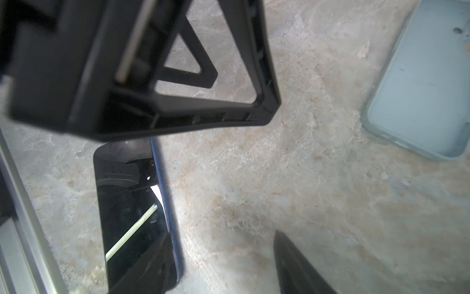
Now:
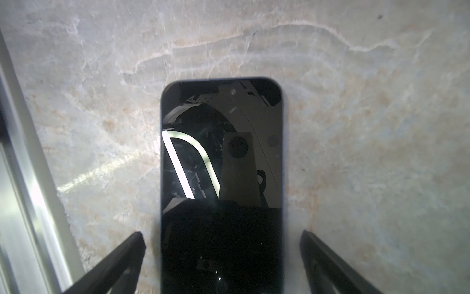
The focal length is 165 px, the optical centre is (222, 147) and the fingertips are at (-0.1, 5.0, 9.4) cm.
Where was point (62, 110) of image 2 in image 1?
[45, 184]
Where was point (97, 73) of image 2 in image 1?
[63, 158]
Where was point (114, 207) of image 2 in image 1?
[77, 230]
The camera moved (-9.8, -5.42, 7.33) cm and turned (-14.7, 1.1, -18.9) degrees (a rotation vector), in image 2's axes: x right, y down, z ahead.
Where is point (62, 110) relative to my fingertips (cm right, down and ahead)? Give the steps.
Same point in image 1: (45, 184)
Lens distortion: small, but non-square pixels can throw off triangulation
Depth by eye ≈ 11.3 cm
Right of the camera = (x − centre x) × depth / focal length = (62 − 222) × 11.3 / 165 = -11.0 cm
Down from the camera = (y − centre y) × depth / focal length = (110 − 147) × 11.3 / 165 = -2.5 cm
From the fingertips = (right, down, depth) − fingertips = (-11.0, -2.5, 11.3) − (-0.1, 5.0, 9.4) = (-10.9, -7.5, 1.9) cm
Between the fingers? no
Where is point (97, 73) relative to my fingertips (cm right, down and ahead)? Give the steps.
Same point in image 1: (63, 158)
Lens distortion: small
Without the rotation = (63, 158) rotated by (14.7, -1.1, 18.9) degrees = (60, 58)
Shift in x = 60 − 97 = -37 px
Pixels from centre = 60 − 222 = -162 px
Depth = (focal length × move right − pixels from centre × move ahead) / shift = (165 × (-9.8) − (-162) × 7.33) / (-37) = (-1617 − (-1187.46)) / (-37) = -429.54 / (-37) = 11.6 cm
Right of the camera ≈ -8.8 cm
Down from the camera ≈ -4.9 cm
From the fingertips = (right, down, depth) − fingertips = (-8.8, -4.9, 11.6) − (-0.1, 5.0, 9.4) = (-8.7, -9.9, 2.2) cm
Between the fingers? no
